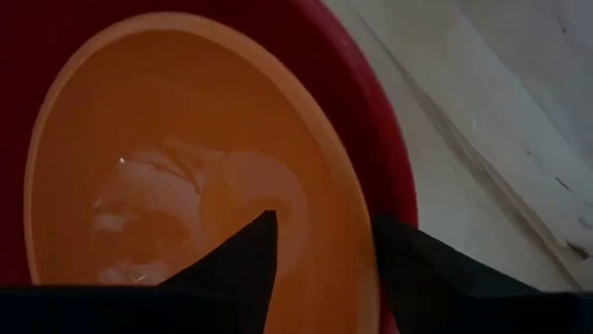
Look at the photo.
Along the viewing direction, how far away is pixel x=141, y=242?
A: 184 mm
B: 369 mm
Answer: A
Camera-to-pixel x=568, y=156 range?
A: 186 mm
B: 124 mm
Answer: A
Find the depth of pixel x=172, y=200.
A: 89 mm
B: 128 mm
C: 182 mm
Answer: C
From where this photo was taken, how far away is pixel x=1, y=224?
A: 45 mm
B: 91 mm
C: 185 mm
D: 376 mm
Answer: C
From pixel x=574, y=31, how far is pixel x=1, y=224?
A: 241 mm
B: 361 mm
Answer: B
Am I right that pixel x=87, y=57 is closer to the camera than pixel x=115, y=229, or not?
A: No
B: Yes
Answer: B
Please report the distance between the lens and pixel x=574, y=31.
A: 96 mm
B: 172 mm
C: 53 mm
D: 309 mm
Answer: B
